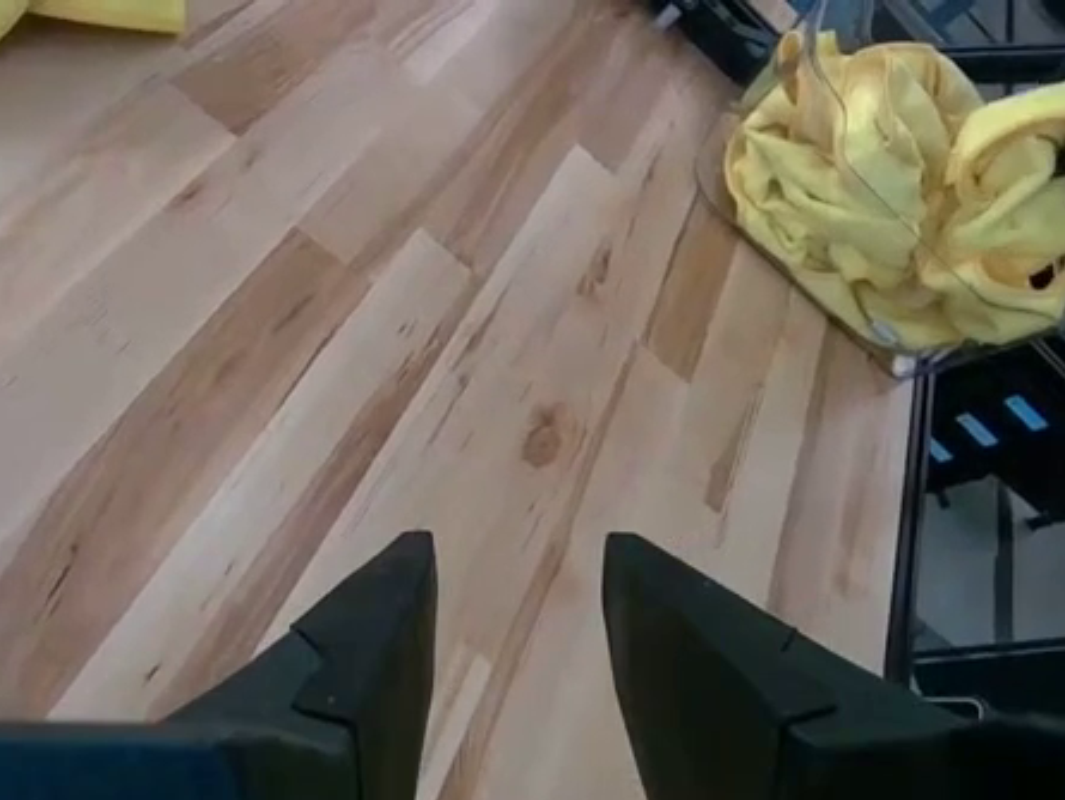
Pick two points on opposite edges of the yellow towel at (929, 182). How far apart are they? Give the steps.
Real size ≈ 19.3 cm
Opposite edges: (907, 349), (947, 59)
Apparent size = sqrt((947 - 907)^2 + (349 - 59)^2) = 293 px
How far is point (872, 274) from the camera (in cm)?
51.9
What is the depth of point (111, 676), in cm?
25.2
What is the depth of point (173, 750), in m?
0.035
